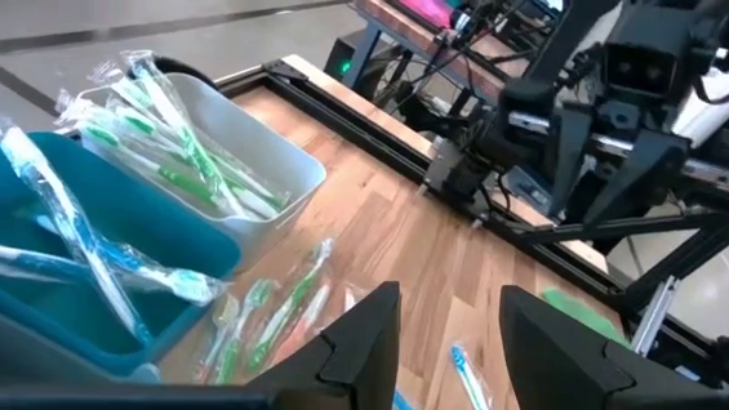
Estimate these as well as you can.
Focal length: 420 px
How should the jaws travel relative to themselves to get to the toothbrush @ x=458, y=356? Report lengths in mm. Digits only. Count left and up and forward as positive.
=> [-42, -233, 298]
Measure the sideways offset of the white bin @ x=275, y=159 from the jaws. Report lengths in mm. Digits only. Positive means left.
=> 161
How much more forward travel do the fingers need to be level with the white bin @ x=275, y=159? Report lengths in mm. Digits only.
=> 363
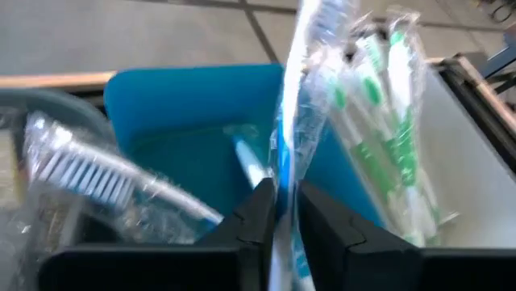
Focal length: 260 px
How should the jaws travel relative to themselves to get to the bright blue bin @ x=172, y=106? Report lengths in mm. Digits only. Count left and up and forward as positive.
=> [67, 22, 73]
